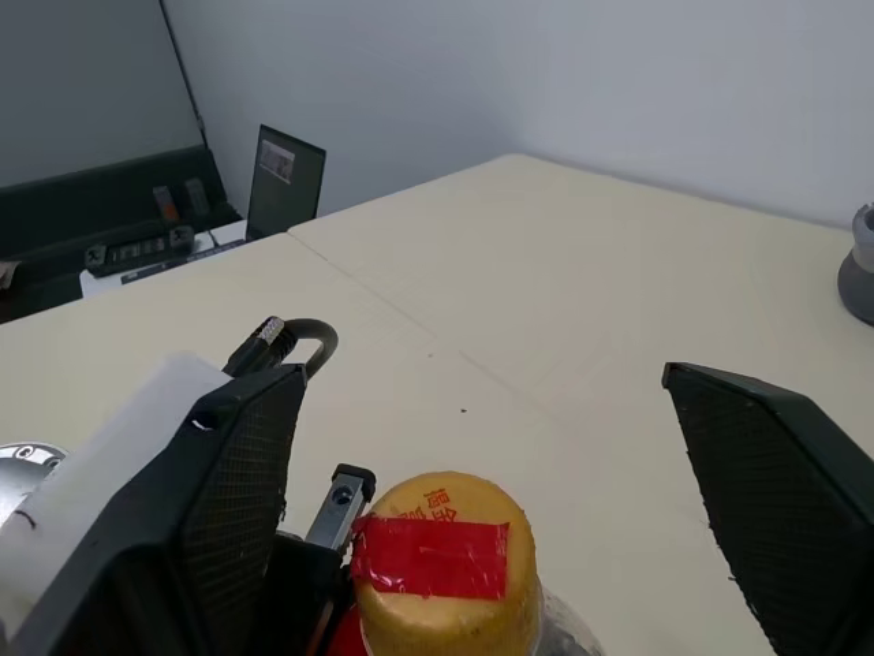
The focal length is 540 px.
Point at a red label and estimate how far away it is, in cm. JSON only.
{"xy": [411, 556], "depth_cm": 9.1}
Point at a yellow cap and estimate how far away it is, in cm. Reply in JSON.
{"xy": [404, 625], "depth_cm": 8.3}
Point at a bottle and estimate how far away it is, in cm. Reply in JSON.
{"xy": [484, 604], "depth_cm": 8.3}
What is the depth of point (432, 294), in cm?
50.6
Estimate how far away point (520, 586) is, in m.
0.085
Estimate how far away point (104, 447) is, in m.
0.103
